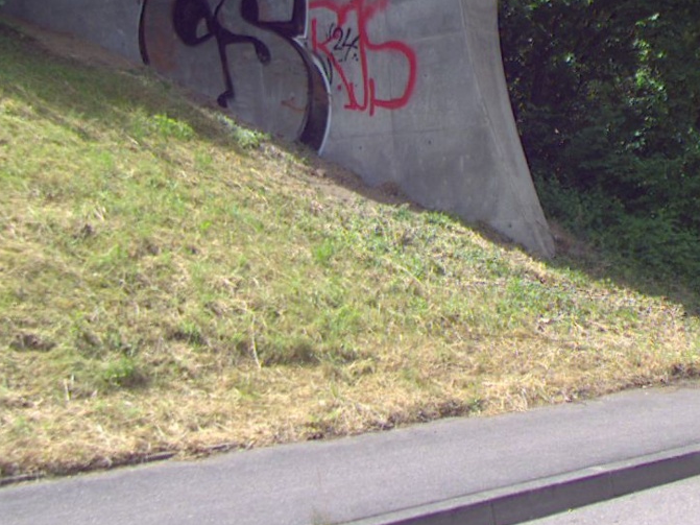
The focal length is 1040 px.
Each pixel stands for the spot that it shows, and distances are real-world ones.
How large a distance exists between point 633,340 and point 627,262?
3.31m

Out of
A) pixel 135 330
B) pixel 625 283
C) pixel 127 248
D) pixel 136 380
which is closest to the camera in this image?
pixel 136 380

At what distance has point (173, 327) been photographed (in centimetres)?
768

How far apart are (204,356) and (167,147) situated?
18.6 feet

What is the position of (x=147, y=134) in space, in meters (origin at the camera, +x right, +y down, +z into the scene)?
(-2.50, -1.52, 12.72)

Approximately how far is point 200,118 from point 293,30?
252 centimetres

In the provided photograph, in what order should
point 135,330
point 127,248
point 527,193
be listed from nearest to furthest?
point 135,330 → point 127,248 → point 527,193

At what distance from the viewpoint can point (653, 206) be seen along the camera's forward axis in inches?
675

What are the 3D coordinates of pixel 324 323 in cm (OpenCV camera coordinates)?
(-20, 47, 848)

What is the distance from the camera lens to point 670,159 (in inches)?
631

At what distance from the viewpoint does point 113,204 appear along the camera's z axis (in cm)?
950

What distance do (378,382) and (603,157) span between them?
1019 centimetres

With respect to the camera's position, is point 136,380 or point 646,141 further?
point 646,141

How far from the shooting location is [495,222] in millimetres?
13985

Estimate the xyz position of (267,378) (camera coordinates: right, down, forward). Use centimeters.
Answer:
(-58, 78, 733)

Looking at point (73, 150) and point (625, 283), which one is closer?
point (73, 150)

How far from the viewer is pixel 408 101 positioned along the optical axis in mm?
14752

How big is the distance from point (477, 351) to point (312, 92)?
7.81 meters

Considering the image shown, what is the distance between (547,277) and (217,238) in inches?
170

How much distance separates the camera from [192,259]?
28.9ft

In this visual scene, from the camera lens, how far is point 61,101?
12.8m

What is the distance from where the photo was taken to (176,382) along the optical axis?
7.01 metres
